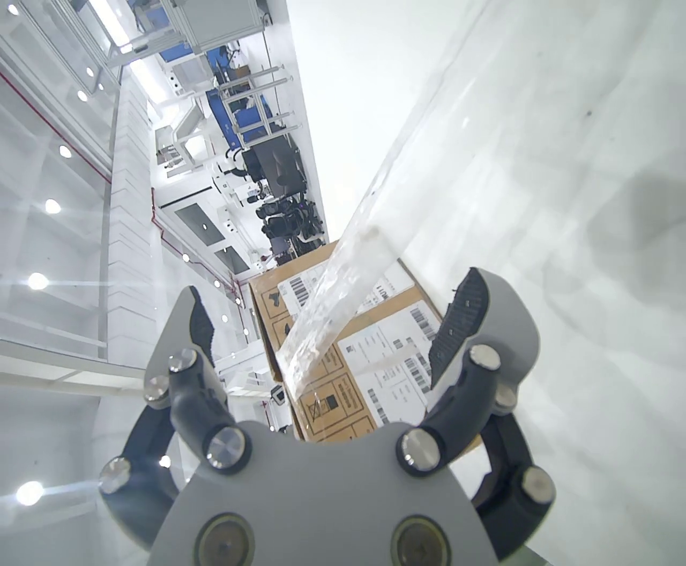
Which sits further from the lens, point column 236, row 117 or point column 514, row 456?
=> Point column 236, row 117.
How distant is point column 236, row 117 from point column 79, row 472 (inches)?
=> 183.4 in.
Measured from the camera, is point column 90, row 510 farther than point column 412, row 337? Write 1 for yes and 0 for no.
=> 1
